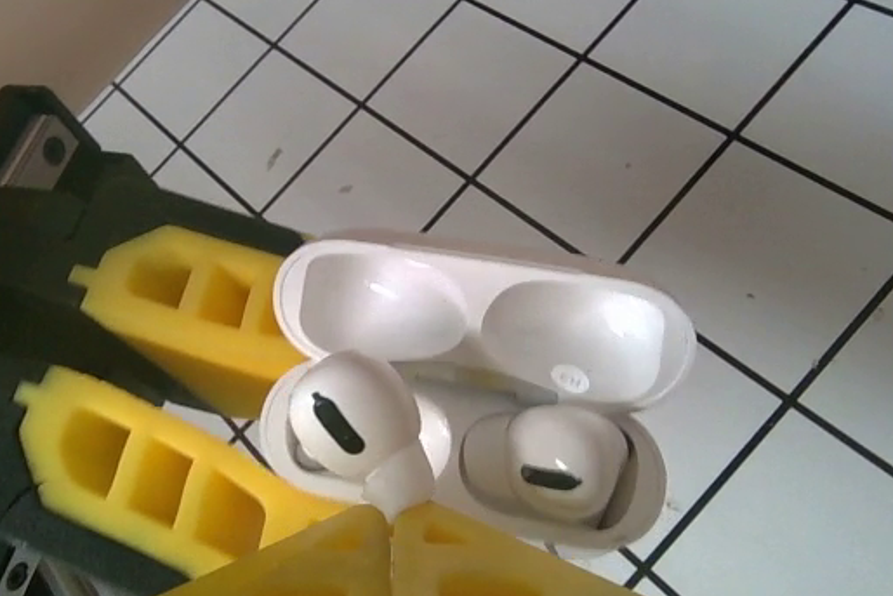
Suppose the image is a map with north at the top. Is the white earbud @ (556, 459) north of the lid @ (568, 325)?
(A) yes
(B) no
(B)
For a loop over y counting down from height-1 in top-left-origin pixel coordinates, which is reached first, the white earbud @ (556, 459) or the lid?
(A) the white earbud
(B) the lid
(A)
